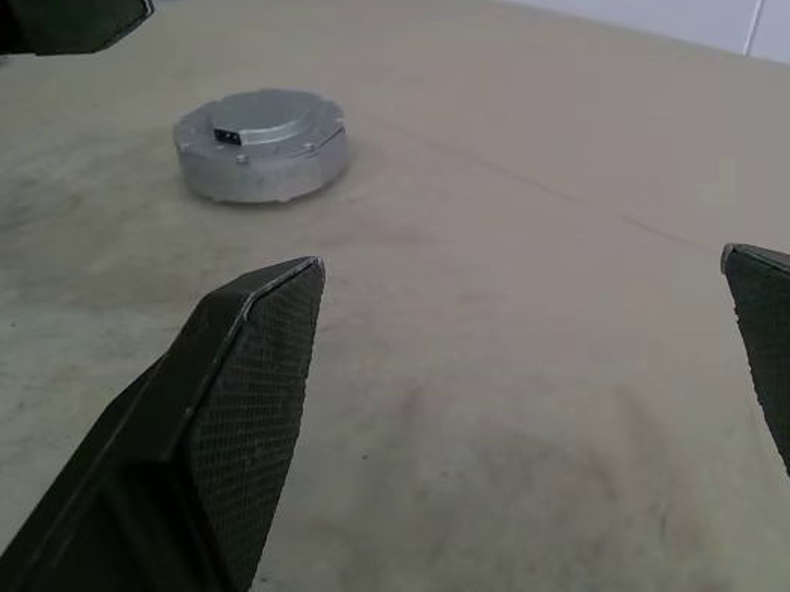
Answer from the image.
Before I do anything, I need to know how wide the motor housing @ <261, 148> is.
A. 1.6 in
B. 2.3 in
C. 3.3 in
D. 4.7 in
C
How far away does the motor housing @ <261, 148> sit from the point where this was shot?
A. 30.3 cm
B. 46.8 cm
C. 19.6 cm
A
